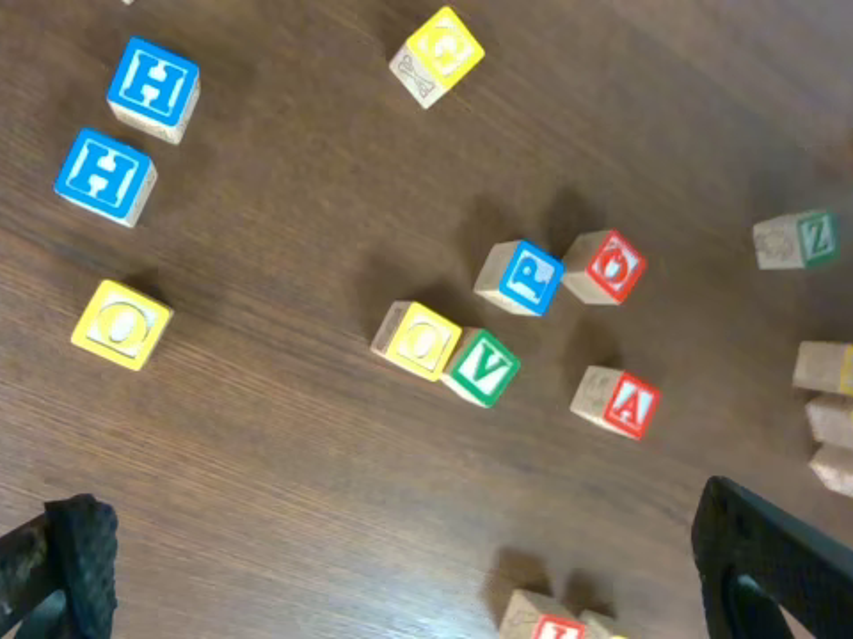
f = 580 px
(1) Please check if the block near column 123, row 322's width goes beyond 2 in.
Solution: no
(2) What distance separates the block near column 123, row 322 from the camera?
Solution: 9.7 in
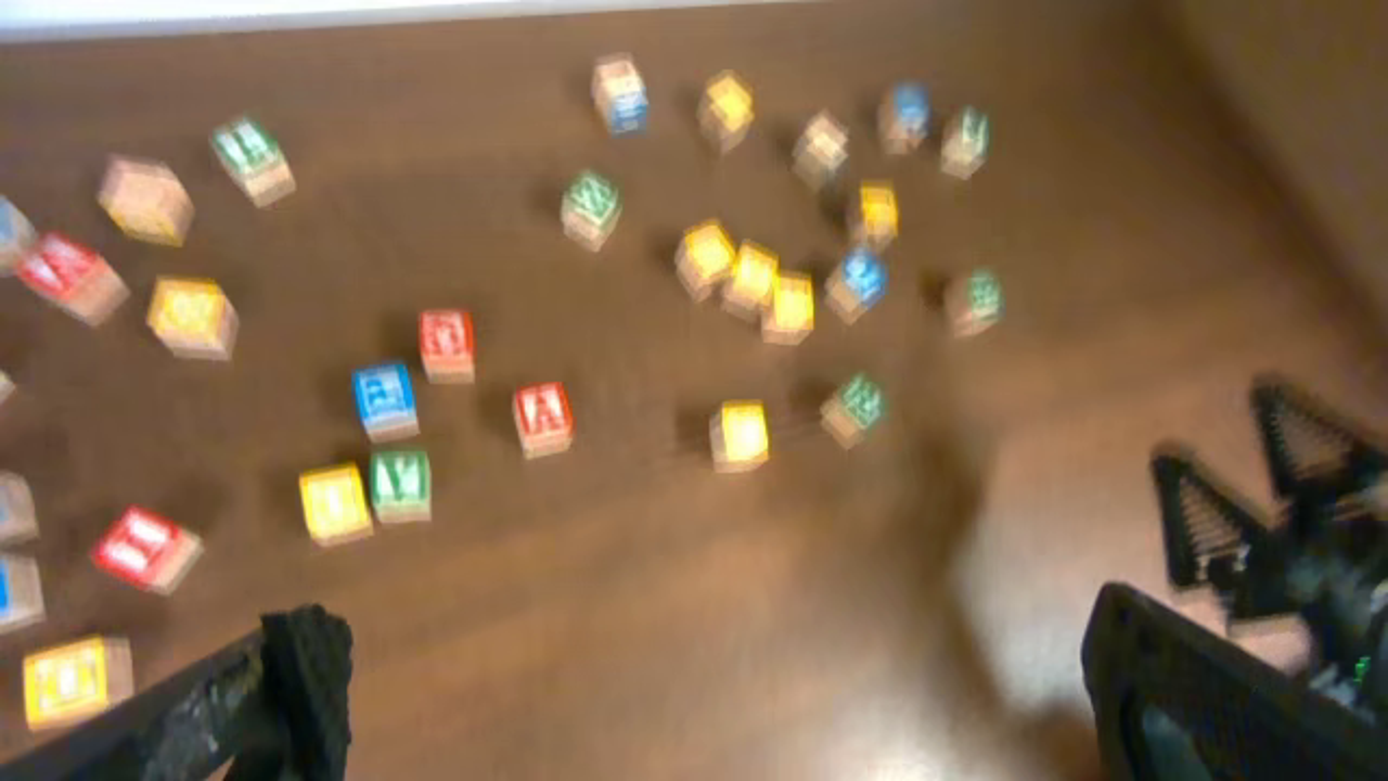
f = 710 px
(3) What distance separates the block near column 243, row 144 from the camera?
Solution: 17.7 in
